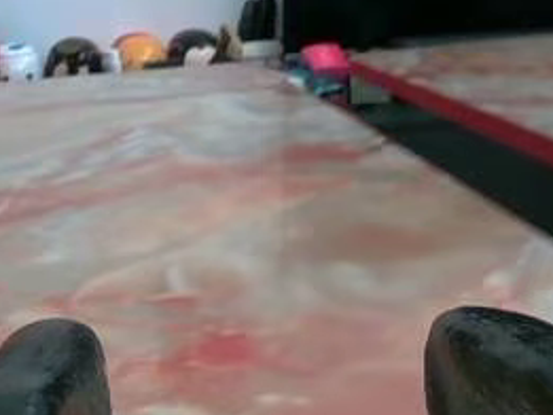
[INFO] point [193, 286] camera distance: 35 cm.
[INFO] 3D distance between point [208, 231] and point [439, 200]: 12 cm.
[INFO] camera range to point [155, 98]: 73 cm.
